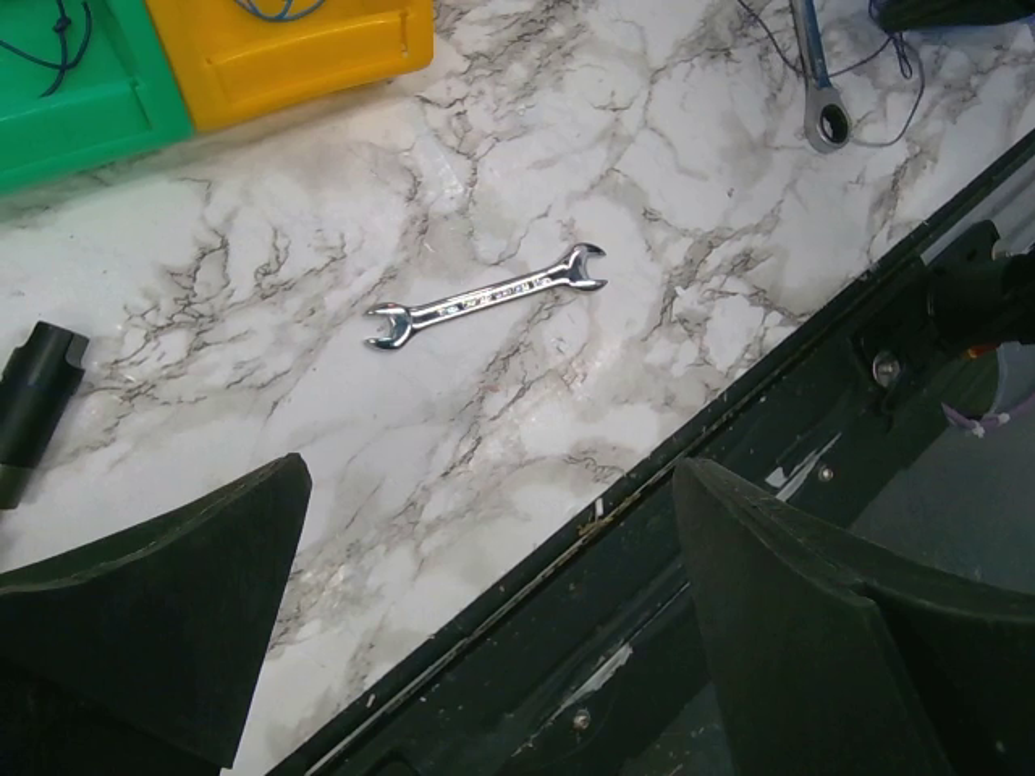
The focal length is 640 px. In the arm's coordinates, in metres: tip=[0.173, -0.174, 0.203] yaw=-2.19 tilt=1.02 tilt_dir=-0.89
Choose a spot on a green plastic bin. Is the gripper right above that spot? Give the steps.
Green plastic bin: at (117, 105)
Going straight down, the gripper lands at: (360, 462)
Offset right in the image ≈ -0.106 m
Offset up in the image ≈ 0.142 m
Image right, in the arm's axes = (cos(yaw), sin(yaw)) = (cos(-2.19), sin(-2.19)) = (-0.580, -0.814)
Image up, in the arm's axes = (-sin(yaw), cos(yaw)) = (0.814, -0.580)
Move = offset right * image right + offset up * image up = -0.106 * (-0.580, -0.814) + 0.142 * (0.814, -0.580) = (0.177, 0.004) m
Goal = tip + move = (0.173, -0.174) + (0.177, 0.004) = (0.350, -0.170) m
Length of the move = sqrt(0.177^2 + 0.004^2) = 0.177 m
Lined up (within 0.02 m)? 0.177 >= 0.02, so no
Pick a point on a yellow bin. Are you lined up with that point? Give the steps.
Yellow bin: at (243, 65)
Going straight down, the gripper lands at: (360, 462)
Offset right in the image ≈ -0.061 m
Offset up in the image ≈ 0.169 m
Image right, in the arm's axes = (cos(yaw), sin(yaw)) = (cos(-2.19), sin(-2.19)) = (-0.580, -0.814)
Image up, in the arm's axes = (-sin(yaw), cos(yaw)) = (0.814, -0.580)
Move = offset right * image right + offset up * image up = -0.061 * (-0.580, -0.814) + 0.169 * (0.814, -0.580) = (0.173, -0.048) m
Goal = tip + move = (0.173, -0.174) + (0.173, -0.048) = (0.346, -0.222) m
Length of the move = sqrt(0.173^2 + (-0.048)^2) = 0.180 m
Lined up (within 0.02 m)? 0.180 >= 0.02, so no
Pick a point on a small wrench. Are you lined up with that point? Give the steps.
Small wrench: at (408, 322)
Going straight down, the gripper lands at: (360, 462)
Offset right in the image ≈ 0.022 m
Offset up in the image ≈ 0.073 m
Image right, in the arm's axes = (cos(yaw), sin(yaw)) = (cos(-2.19), sin(-2.19)) = (-0.580, -0.814)
Image up, in the arm's axes = (-sin(yaw), cos(yaw)) = (0.814, -0.580)
Move = offset right * image right + offset up * image up = 0.022 * (-0.580, -0.814) + 0.073 * (0.814, -0.580) = (0.047, -0.060) m
Goal = tip + move = (0.173, -0.174) + (0.047, -0.060) = (0.220, -0.234) m
Length of the move = sqrt(0.047^2 + (-0.060)^2) = 0.076 m
Lined up (within 0.02 m)? 0.076 >= 0.02, so no
